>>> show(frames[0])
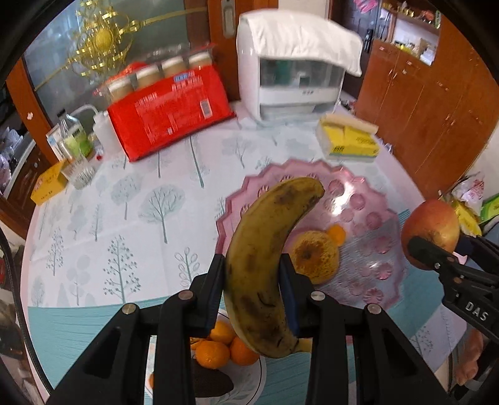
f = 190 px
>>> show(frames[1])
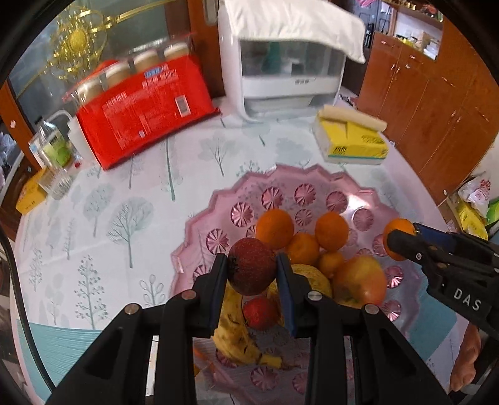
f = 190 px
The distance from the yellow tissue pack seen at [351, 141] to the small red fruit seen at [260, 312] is 29.9 centimeters.
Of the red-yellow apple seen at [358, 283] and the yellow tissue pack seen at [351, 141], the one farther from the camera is the yellow tissue pack.
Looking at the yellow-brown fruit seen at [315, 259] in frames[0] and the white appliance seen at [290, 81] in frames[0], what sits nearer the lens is the yellow-brown fruit.
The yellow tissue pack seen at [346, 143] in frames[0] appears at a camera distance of 35.2 centimeters.
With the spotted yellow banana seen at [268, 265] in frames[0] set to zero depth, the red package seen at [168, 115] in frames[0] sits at 26.3 centimeters.
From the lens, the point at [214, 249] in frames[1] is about 20.4 centimeters away.
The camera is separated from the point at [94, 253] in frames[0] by 28.0 centimeters.
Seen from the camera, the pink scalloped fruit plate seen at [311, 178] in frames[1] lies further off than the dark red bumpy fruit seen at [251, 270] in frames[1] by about 12.5 centimeters.
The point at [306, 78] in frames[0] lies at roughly 35.8 centimeters from the camera.
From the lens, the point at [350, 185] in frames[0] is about 28.6 centimeters away.
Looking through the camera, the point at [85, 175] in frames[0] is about 37.1 centimeters away.
